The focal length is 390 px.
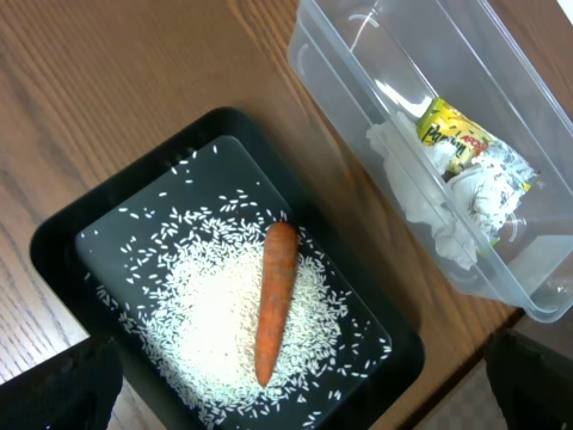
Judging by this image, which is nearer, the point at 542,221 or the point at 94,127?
the point at 94,127

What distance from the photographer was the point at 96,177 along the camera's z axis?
31.6cm

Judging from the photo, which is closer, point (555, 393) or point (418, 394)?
point (555, 393)

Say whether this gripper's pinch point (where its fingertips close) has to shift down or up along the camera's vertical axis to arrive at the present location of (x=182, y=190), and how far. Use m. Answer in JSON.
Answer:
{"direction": "up", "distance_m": 0.054}

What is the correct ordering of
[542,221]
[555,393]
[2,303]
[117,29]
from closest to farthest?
[555,393] < [2,303] < [117,29] < [542,221]

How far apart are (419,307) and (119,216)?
276 millimetres

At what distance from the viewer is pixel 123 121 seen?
32.5 cm

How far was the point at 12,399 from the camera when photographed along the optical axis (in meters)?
0.066

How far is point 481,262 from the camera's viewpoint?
28.7 cm

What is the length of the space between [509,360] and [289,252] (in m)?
0.232

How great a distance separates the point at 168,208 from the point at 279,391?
0.582ft

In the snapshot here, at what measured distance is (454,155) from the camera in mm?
343

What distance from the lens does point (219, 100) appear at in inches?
13.53

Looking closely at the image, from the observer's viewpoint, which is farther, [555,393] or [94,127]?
[94,127]

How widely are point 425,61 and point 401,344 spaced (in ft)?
0.877

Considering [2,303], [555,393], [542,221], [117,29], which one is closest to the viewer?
[555,393]

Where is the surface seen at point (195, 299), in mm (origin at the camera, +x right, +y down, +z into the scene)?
(-74, 68, 317)

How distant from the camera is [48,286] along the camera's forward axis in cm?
30.0

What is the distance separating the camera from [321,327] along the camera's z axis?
0.336 meters

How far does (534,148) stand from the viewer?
1.100 ft

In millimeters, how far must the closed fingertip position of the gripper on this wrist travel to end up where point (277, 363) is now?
247

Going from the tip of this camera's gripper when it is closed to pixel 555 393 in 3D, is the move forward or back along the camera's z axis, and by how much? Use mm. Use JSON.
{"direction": "back", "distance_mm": 27}

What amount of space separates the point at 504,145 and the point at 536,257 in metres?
0.108

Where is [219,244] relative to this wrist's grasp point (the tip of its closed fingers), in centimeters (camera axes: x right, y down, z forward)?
(-5.8, -1.0, 23.1)

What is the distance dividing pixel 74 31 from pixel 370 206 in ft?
0.967

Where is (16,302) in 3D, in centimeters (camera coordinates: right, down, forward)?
(-20.2, 6.6, 29.5)

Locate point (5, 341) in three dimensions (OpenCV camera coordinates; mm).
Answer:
(-208, 93, 292)
